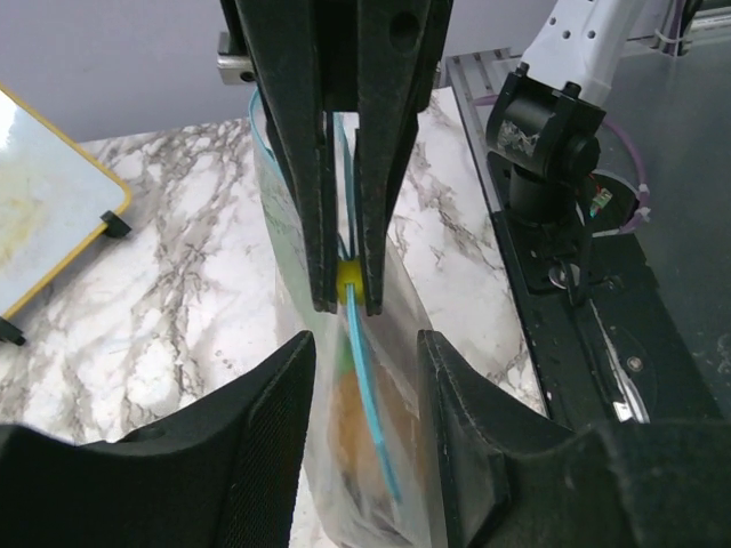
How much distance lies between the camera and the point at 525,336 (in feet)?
1.388

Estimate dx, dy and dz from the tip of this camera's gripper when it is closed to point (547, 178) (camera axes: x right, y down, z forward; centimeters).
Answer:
(15.4, -10.1, 26.3)

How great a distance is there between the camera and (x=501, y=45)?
2.265 ft

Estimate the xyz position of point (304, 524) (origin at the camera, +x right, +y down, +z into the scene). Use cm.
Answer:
(-4.3, 18.0, 35.3)

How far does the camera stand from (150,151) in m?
0.670

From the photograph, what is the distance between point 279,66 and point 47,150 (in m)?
0.523

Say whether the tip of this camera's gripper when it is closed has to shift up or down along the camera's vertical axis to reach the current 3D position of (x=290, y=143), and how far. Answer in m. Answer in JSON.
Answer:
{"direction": "up", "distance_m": 0.055}

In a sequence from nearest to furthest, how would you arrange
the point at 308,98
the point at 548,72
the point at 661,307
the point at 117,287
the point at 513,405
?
the point at 513,405 → the point at 308,98 → the point at 548,72 → the point at 661,307 → the point at 117,287

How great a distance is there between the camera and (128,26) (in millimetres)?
641

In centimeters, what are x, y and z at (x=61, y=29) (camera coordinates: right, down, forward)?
(-38.2, -30.8, 63.9)

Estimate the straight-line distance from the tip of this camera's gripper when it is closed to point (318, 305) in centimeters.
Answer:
1.9

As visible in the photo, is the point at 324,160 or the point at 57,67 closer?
the point at 324,160

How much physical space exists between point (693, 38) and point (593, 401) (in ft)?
1.868

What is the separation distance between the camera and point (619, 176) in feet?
1.693

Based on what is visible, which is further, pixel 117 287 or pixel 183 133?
pixel 183 133

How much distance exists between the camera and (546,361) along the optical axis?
0.402 meters

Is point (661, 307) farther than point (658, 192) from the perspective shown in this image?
No

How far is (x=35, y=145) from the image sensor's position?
532 millimetres

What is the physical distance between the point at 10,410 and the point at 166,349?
0.142 m

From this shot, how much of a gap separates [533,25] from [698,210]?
0.356m

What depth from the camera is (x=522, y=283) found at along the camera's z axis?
1.477 feet

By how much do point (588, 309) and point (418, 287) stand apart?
153 millimetres

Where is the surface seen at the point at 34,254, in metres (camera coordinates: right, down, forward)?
(-0.332, -0.020, 0.510)

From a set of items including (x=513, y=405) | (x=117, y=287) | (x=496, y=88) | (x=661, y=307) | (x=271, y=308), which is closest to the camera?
(x=513, y=405)

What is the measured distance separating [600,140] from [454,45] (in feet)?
0.853

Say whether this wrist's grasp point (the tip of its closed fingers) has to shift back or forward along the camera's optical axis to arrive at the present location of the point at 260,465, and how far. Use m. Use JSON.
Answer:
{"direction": "back", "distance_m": 0.064}

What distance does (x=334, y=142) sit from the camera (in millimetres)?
140
